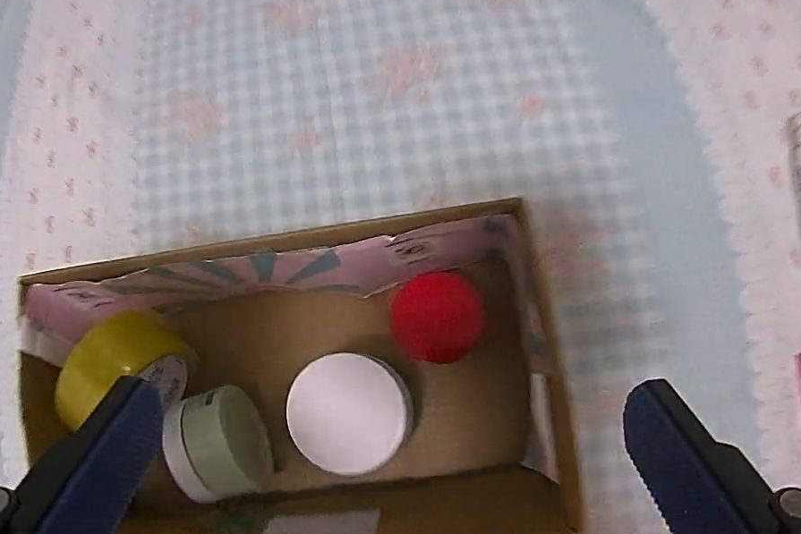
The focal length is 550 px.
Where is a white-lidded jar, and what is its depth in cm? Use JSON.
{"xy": [348, 414], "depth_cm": 28.0}
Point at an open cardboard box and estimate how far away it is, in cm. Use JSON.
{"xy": [433, 530], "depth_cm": 24.7}
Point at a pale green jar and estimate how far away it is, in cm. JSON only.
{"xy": [223, 436], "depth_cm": 27.5}
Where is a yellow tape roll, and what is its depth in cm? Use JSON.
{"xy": [111, 360], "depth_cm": 27.4}
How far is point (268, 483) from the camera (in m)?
0.295
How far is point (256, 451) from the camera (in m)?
0.295
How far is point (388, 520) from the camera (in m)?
0.268
